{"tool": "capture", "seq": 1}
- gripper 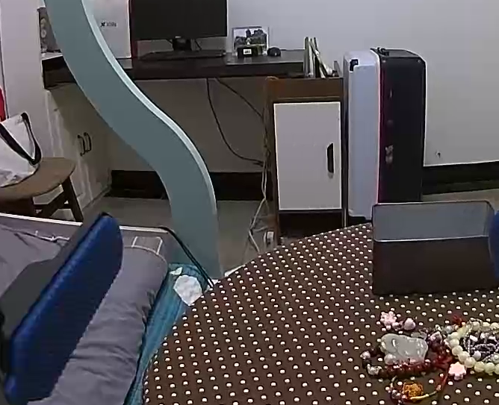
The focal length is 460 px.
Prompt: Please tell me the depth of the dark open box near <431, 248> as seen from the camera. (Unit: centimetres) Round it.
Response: 44

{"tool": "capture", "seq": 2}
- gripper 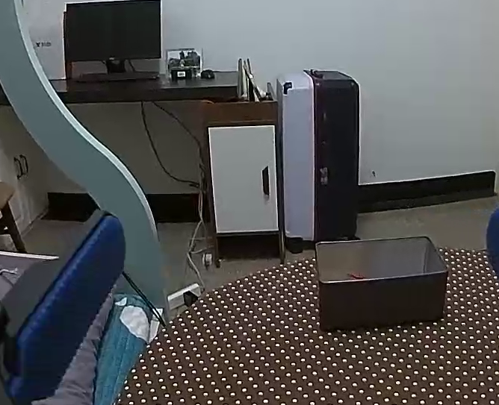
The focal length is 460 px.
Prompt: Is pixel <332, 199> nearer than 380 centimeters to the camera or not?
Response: yes

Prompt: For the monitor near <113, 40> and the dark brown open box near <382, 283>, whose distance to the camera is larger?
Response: monitor

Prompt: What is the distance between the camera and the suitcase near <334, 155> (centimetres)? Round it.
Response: 192

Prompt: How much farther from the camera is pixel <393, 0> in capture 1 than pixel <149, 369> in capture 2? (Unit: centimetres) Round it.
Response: 165

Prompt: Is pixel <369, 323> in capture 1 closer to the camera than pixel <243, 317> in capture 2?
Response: yes

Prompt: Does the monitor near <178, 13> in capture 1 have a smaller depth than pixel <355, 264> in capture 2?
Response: no

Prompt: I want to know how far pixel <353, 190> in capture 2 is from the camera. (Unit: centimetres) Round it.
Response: 200

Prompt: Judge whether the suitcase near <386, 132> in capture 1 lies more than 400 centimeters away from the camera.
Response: no

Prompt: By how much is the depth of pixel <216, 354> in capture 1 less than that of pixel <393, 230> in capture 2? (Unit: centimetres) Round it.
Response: 184

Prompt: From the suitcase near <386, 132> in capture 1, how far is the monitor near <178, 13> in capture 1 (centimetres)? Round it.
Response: 117

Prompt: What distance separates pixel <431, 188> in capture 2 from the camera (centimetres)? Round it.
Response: 256

